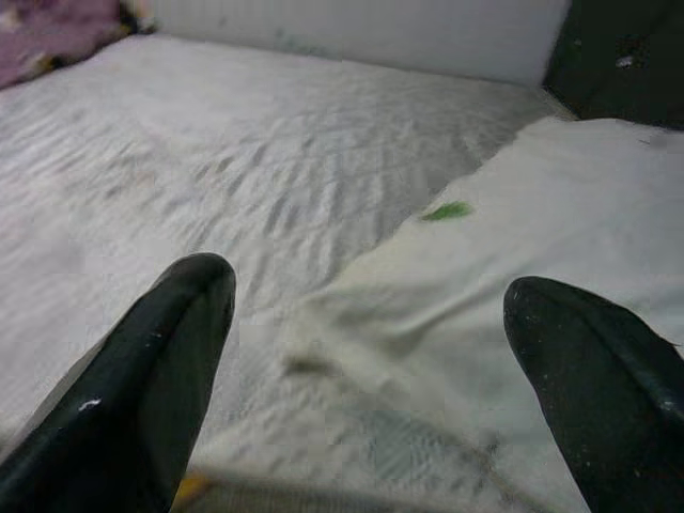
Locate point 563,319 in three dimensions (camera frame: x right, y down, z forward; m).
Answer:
(0.041, 0.012, 0.081)

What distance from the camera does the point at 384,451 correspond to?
13.11 inches

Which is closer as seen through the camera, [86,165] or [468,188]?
[468,188]

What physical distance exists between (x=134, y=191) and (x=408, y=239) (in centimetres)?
42.2

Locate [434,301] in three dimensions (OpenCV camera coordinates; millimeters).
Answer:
(69, 36, 335)

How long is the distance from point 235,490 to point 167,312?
0.287 metres

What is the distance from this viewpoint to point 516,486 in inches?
12.16

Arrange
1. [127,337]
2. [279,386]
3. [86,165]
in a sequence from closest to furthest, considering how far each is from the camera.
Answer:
1. [127,337]
2. [279,386]
3. [86,165]

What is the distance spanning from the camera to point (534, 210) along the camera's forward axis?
365mm

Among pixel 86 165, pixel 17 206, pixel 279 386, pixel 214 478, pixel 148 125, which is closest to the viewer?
pixel 214 478

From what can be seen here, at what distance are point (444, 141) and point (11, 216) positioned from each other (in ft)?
2.439

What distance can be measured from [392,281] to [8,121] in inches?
30.77

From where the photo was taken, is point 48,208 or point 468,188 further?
point 48,208

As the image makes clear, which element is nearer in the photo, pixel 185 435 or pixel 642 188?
pixel 185 435

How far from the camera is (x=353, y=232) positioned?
58.2 centimetres

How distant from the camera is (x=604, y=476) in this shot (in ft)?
0.229

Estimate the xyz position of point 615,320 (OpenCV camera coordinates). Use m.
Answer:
(0.046, 0.011, 0.074)

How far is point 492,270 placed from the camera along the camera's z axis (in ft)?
1.074

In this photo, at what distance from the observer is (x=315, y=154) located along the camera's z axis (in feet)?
2.529

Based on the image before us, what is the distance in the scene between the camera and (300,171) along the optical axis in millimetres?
709

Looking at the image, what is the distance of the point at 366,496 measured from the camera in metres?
0.306

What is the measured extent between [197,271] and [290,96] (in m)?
1.019

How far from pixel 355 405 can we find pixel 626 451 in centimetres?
31.5
